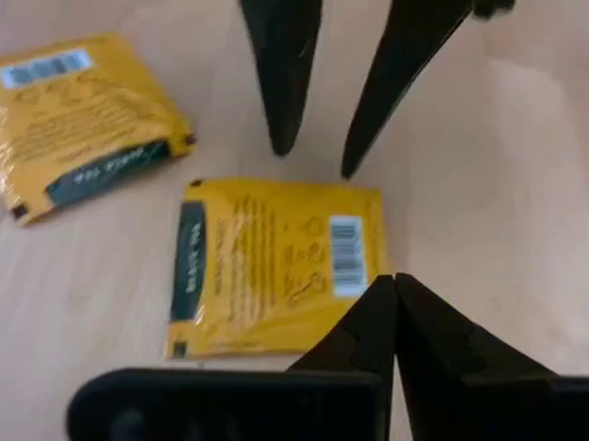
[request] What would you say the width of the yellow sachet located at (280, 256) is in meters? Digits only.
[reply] 0.073
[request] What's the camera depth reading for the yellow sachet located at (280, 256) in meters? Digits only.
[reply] 0.139
